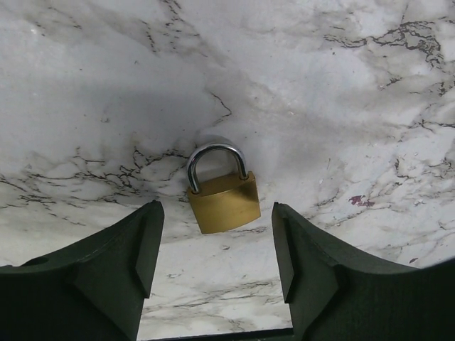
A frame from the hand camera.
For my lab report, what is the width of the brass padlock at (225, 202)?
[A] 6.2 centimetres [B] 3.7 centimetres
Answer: B
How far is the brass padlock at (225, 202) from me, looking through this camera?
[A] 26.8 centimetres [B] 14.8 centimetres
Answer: B
